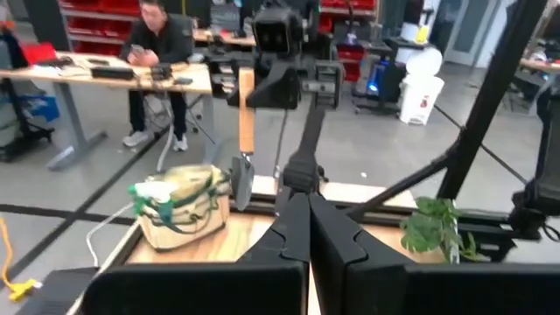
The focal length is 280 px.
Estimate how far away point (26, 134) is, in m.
2.457
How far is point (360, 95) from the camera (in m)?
4.397
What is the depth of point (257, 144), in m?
2.995
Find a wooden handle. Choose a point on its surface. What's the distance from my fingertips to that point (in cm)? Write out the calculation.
Where the fingertips would meet: pixel (308, 209), depth ≈ 11.0 cm
Wooden handle: pixel (246, 73), depth ≈ 30.6 cm
Forward = object depth - fingertip depth = 30.6 - 11.0 = 19.6 cm
Right of the fingertips ≈ -4.9 cm
Down from the fingertips ≈ -11.3 cm
Total distance = √(forward² + right² + down²) = √(19.6² + (-4.9)² + (-11.3)²) = 23.1 cm
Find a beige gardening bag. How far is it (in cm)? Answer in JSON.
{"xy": [176, 224], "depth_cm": 57.4}
